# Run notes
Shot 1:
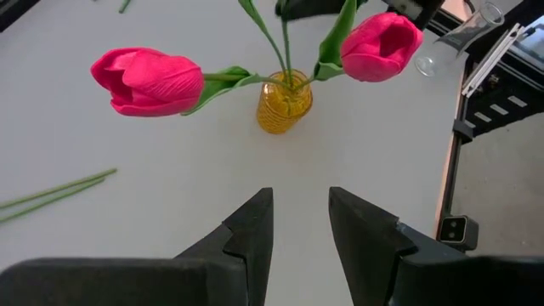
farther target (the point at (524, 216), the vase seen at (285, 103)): The point at (524, 216)
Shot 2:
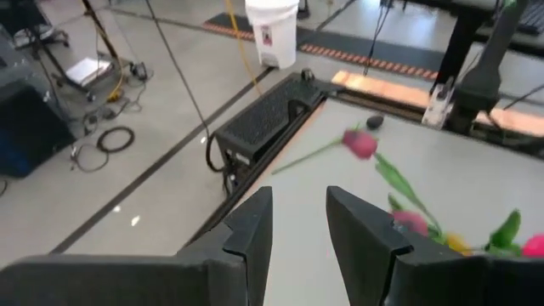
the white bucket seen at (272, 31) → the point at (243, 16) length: 156.0 cm
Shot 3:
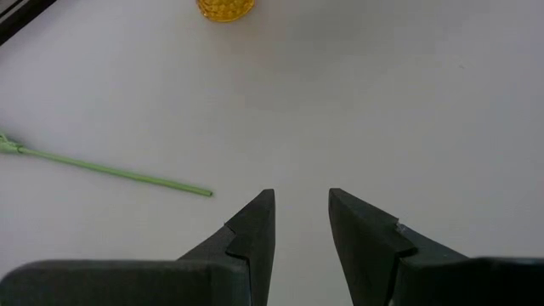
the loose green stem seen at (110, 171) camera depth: 23.4 cm
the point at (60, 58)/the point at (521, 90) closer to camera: The point at (521, 90)
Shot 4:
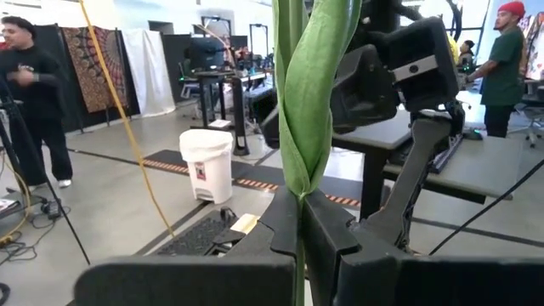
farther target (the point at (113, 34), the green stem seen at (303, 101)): The point at (113, 34)
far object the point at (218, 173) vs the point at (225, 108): The point at (225, 108)
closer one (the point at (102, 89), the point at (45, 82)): The point at (45, 82)
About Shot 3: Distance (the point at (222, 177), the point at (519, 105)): 24.9 cm
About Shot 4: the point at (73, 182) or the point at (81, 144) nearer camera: The point at (73, 182)
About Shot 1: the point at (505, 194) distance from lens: 162.3 cm
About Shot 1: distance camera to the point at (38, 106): 35.8 cm
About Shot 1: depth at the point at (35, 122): 35.2 cm
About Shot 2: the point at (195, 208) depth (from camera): 163.4 cm
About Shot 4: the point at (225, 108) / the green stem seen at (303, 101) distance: 457.0 cm
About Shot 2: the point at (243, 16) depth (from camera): 365.1 cm
